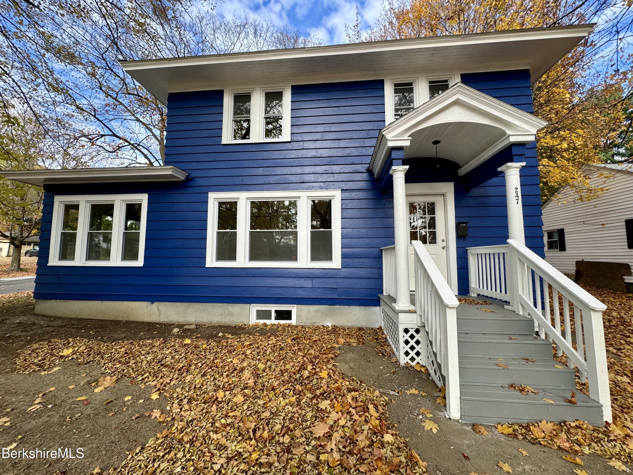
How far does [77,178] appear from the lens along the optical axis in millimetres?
5289

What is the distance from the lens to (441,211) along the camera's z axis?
16.2ft

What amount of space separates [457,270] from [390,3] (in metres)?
12.6

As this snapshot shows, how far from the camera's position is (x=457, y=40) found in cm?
462

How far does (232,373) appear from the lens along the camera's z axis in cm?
307

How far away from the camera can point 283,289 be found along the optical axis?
16.5ft

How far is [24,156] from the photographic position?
743 cm

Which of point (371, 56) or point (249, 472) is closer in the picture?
point (249, 472)

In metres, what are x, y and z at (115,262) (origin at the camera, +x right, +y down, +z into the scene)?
(-4.32, 0.53, 5.40)

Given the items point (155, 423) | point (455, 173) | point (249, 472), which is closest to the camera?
point (249, 472)

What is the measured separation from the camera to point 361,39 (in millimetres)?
11945

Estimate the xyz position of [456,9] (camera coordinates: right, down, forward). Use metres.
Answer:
(4.68, -7.63, 8.41)

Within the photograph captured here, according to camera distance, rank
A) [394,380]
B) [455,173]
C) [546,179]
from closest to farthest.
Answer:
[394,380] < [455,173] < [546,179]

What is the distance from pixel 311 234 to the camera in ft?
16.8

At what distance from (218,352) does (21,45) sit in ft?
21.9

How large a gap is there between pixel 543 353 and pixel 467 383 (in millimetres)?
1030

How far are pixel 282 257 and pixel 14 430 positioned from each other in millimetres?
3794

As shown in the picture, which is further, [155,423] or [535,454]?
[155,423]

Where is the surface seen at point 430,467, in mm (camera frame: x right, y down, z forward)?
(811, 1631, 1781)

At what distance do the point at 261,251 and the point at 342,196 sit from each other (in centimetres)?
202

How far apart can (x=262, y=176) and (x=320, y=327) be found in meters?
3.28

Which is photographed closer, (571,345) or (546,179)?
(571,345)

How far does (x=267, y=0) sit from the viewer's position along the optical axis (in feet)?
28.1
